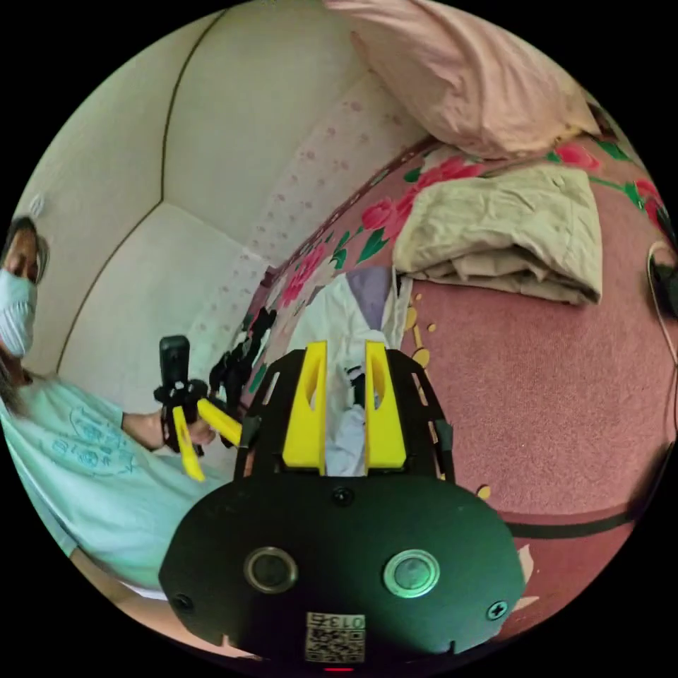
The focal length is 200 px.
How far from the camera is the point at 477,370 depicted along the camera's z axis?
220 mm

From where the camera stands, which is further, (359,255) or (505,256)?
(359,255)

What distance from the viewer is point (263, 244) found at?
2.245 meters

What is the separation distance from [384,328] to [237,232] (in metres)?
2.661

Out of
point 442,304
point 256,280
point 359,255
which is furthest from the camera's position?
point 256,280

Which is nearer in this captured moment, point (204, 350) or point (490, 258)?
point (490, 258)

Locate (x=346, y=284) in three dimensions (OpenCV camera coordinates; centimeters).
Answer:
(1.3, -14.3, 44.8)

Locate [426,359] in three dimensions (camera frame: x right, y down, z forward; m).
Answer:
(0.135, 0.021, 0.292)

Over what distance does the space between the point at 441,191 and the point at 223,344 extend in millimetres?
2488

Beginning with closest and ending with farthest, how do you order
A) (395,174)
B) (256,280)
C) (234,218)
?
1. (395,174)
2. (234,218)
3. (256,280)

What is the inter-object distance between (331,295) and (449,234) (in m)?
0.293

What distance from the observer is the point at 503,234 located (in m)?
0.150

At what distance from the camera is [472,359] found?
0.231m

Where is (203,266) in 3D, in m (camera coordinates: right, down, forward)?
(-1.759, -1.016, 2.050)

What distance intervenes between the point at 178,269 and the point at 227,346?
120.6 centimetres

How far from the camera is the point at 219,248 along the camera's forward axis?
2165 mm

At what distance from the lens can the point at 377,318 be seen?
14.14 inches

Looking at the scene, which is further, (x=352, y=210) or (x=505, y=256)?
(x=352, y=210)

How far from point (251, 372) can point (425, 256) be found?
1.121m

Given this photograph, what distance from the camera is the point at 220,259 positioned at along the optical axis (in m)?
2.175

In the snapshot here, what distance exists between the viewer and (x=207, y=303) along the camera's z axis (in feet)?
6.844

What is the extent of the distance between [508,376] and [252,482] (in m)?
0.264

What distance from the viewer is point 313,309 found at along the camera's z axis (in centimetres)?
49.7
